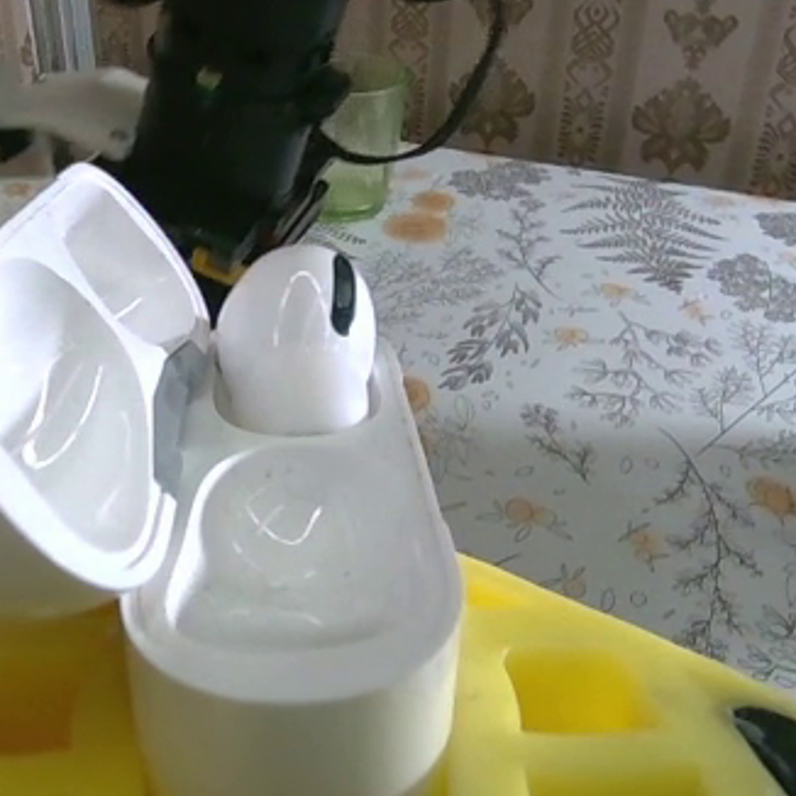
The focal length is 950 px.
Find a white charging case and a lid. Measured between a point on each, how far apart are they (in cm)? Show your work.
White charging case: pixel (13, 467), depth ≈ 5.6 cm
Lid: pixel (62, 338), depth ≈ 7.1 cm
Gap across the image ≈ 0.6 cm
Depth gap = 7.1 − 5.6 = 1.5 cm
Total distance = √(gap across the image² + depth gap²) = √(0.6² + 1.5²) = 1.6 cm
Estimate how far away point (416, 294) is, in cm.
54.0
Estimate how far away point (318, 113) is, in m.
0.303
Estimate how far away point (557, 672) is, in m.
0.070
